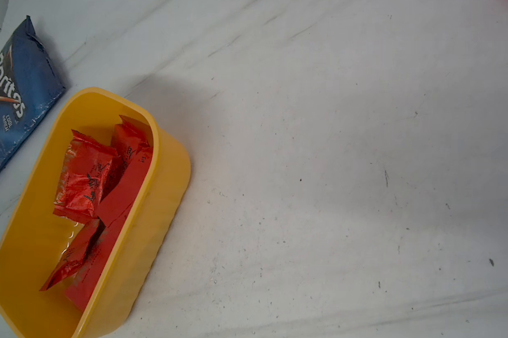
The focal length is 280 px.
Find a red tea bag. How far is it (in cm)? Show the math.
Position in the image: (92, 161)
Opposite edges: (75, 220), (99, 143)
Size in pixels = √((99 − 75)² + (220 − 143)²) = 81 px
True size ≈ 8.4 cm
Depth = focal length × true size ÷ size in pixels = 280 × 8.4 ÷ 81 = 29.0 cm
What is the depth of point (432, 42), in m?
0.249
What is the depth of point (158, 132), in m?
0.249
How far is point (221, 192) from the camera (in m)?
0.295
